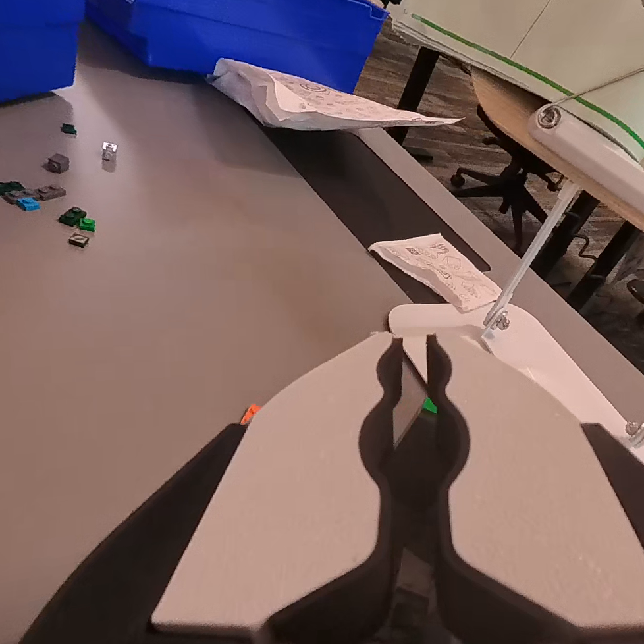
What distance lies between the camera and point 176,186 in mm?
438

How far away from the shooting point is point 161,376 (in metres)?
0.292

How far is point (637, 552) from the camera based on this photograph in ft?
0.206

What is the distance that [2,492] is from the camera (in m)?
0.226

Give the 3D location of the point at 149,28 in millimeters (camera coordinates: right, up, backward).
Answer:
(-141, 252, -527)

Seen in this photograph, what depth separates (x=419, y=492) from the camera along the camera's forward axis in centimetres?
25.4

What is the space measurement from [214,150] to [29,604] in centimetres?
39.0

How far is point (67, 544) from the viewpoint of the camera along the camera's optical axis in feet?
0.711

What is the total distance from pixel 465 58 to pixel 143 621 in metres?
0.329

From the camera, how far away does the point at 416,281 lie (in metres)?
0.447

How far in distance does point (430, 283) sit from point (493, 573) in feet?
1.288

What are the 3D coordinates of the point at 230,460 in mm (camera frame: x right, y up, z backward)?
(-14, -23, -89)

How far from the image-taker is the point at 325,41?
2.080 ft

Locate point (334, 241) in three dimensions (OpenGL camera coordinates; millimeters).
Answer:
(16, 64, -453)

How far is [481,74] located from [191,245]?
21.5cm

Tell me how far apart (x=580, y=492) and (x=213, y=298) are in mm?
300

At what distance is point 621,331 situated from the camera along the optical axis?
2.081m
